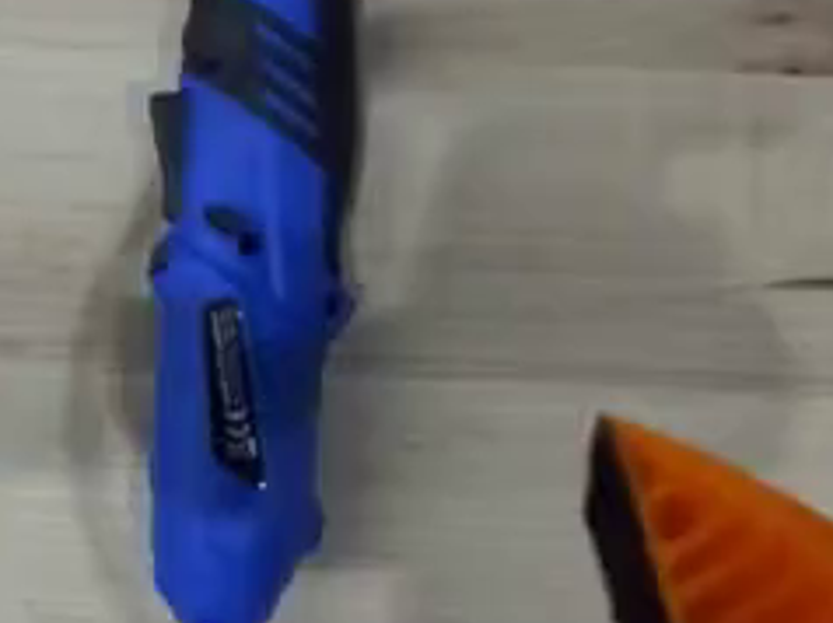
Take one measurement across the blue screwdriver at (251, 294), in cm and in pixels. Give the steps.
Actual span ~ 5.2 cm
Edges: (155, 294), (348, 294)
Span in pixels = 348 - 155 = 193 px
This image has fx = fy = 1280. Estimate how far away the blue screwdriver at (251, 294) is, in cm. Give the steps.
Depth = focal length * actual span / span in pixels = 1280 * 5.2 / 193 = 34.5 cm
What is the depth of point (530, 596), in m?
0.39
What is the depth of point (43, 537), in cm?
39.0
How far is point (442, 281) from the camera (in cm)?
37.4
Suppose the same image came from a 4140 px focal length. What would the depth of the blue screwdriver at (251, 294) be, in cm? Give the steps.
Depth = focal length * actual span / span in pixels = 4140 * 5.2 / 193 = 111.5 cm
